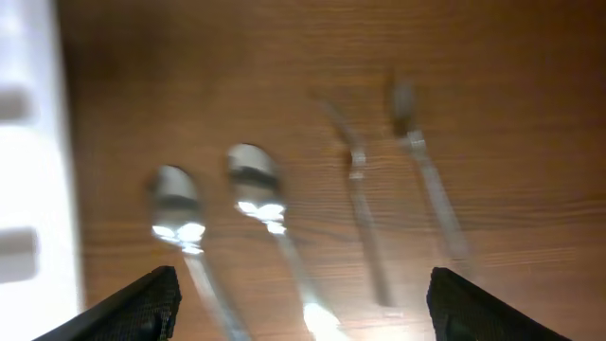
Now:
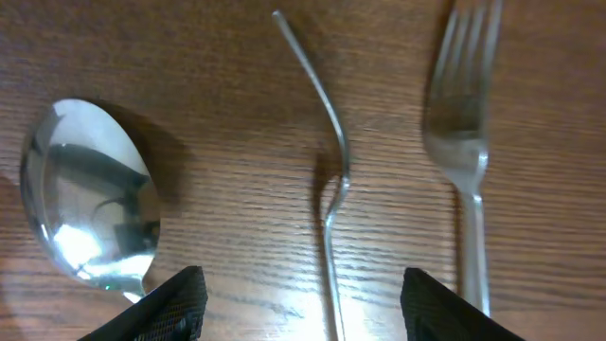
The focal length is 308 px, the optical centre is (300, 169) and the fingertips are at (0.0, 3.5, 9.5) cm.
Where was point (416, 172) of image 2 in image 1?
[391, 156]
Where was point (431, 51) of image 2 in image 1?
[384, 101]
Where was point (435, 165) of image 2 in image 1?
[400, 151]
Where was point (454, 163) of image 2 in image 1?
[407, 147]
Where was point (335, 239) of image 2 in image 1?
[361, 195]
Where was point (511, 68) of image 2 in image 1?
[425, 103]
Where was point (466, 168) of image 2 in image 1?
[416, 148]
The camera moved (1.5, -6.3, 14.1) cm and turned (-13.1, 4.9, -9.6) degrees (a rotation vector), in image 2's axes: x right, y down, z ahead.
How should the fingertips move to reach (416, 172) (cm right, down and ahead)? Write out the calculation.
Match in image 1: (391, 156)
Lens distortion: small
With the camera's turn undone = (391, 156) rotated by (13.1, -4.9, 9.6) degrees = (372, 98)
Shift in y = 98 − 172 = -74 px
Pixels from centre = 98 − 169 = -71 px
Depth = (focal length × move down − pixels from centre × move ahead) ÷ shift = (308 × (-6.3) − (-71) × 14.1) ÷ (-74) = (-1940.4 − (-1001.1)) ÷ (-74) = -939.3 ÷ (-74) = 12.7 cm
Right of the camera = (x − centre x) × depth ÷ focal length = (416 − 300) × 12.7 ÷ 308 = 4.8 cm
Down from the camera = (y − centre y) × depth ÷ focal length = (172 − 169) × 12.7 ÷ 308 = 0.1 cm
From the fingertips = (right, down, depth) − fingertips = (4.8, 0.1, 12.7) − (0.0, 3.5, 9.5) = (4.8, -3.4, 3.2) cm
Between the fingers? no
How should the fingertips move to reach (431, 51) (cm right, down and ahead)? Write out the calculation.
Match in image 1: (384, 101)
Lens distortion: small
With the camera's turn undone = (384, 101) rotated by (13.1, -4.9, 9.6) degrees = (378, 39)
Shift in x = 378 − 431 = -53 px
Pixels from centre = 378 − 300 = 78 px
Depth = (focal length × move right − pixels from centre × move ahead) ÷ shift = (308 × 1.5 − 78 × 14.1) ÷ (-53) = (462 − 1099.8) ÷ (-53) = -637.8 ÷ (-53) = 12.0 cm
Right of the camera = (x − centre x) × depth ÷ focal length = (431 − 300) × 12.0 ÷ 308 = 5.1 cm
Down from the camera = (y − centre y) × depth ÷ focal length = (51 − 169) × 12.0 ÷ 308 = -4.6 cm
From the fingertips = (right, down, depth) − fingertips = (5.1, -4.6, 12.0) − (0.0, 3.5, 9.5) = (5.1, -8.1, 2.5) cm
Between the fingers? no
